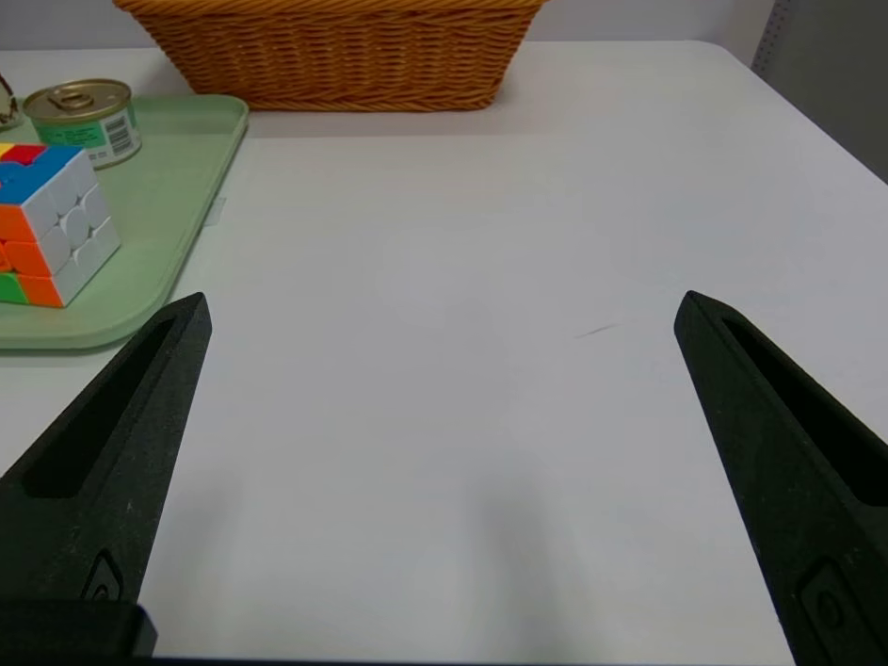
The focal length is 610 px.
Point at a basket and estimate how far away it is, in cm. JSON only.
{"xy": [301, 53], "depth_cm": 41.5}
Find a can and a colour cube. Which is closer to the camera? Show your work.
Can: pixel (79, 111), depth ≈ 36.8 cm
Colour cube: pixel (12, 215), depth ≈ 25.1 cm
Compare the depths: 25.1 < 36.8
Closer to the camera: colour cube
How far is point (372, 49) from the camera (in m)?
0.411
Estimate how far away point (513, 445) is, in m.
0.225
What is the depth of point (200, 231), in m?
0.333
